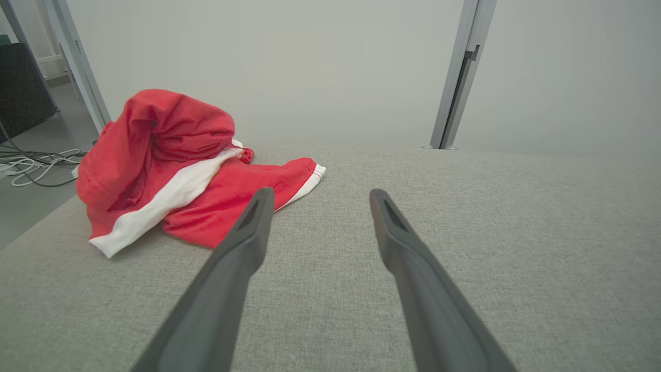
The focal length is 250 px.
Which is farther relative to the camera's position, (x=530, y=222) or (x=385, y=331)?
(x=530, y=222)

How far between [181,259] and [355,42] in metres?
0.582

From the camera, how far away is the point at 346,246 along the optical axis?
232 millimetres

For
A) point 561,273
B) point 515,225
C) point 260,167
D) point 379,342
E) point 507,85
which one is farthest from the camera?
point 507,85

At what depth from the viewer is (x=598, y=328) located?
172 mm

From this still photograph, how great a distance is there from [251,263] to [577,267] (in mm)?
285

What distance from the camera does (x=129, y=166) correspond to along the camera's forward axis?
216mm

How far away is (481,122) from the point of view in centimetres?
67.2

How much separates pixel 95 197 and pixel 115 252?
0.051m

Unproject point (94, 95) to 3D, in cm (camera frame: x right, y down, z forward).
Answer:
(-69.8, -25.2, 72.3)

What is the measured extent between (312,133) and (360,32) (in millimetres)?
282

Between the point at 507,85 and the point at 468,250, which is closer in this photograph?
the point at 468,250

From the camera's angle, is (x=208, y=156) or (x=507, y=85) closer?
(x=208, y=156)

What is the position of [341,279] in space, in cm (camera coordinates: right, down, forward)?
(0.9, 8.1, 20.4)

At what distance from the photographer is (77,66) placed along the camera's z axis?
0.681 m

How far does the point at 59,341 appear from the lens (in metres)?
0.166

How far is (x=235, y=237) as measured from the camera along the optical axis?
0.079 m

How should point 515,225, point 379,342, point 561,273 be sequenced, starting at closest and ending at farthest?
1. point 379,342
2. point 561,273
3. point 515,225

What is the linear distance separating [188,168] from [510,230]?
1.083 feet

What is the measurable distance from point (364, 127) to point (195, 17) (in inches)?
19.69

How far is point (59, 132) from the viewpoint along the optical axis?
1480 mm

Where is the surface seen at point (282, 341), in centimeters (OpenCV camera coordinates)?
(-3.2, 10.8, 16.8)

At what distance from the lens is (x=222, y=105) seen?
708mm
